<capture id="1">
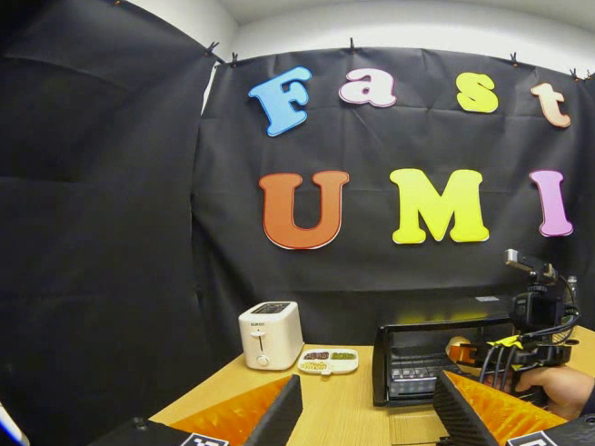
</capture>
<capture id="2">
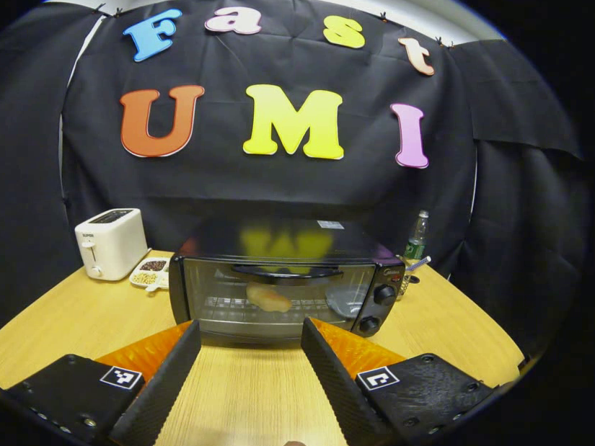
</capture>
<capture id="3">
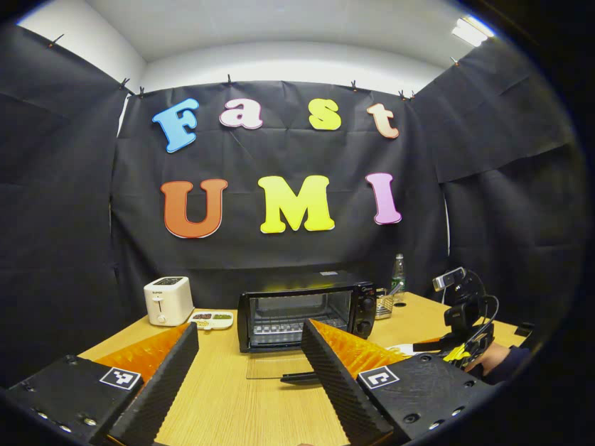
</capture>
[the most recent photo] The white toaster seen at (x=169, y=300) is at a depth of 55.6 centimeters.
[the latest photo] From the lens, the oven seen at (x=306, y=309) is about 66.7 centimeters away.
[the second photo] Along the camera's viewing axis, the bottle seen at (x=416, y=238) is 60.0 centimeters out.
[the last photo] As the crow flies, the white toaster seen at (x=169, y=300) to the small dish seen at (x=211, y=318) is 17.3 centimeters.
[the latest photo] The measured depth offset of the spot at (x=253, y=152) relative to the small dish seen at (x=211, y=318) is 35.8 centimeters.
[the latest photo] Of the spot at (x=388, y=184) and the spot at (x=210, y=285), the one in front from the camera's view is the spot at (x=210, y=285).
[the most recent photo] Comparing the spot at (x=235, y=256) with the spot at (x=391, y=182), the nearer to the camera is the spot at (x=235, y=256).
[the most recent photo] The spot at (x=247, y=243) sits 94.2 centimeters from the camera.
